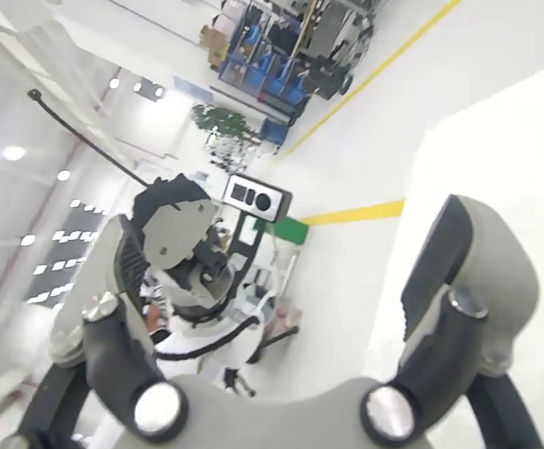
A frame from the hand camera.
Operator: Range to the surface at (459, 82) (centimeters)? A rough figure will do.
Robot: That's 157 cm.
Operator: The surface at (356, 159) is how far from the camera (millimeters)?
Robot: About 2432 mm.
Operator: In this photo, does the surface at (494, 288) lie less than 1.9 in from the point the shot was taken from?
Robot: no
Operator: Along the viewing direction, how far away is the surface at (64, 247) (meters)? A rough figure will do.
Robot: The camera is 6.84 m from the surface at (64, 247).
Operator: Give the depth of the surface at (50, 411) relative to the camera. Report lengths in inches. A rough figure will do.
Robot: It's 3 in away.
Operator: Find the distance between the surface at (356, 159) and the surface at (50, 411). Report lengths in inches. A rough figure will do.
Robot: ~100 in
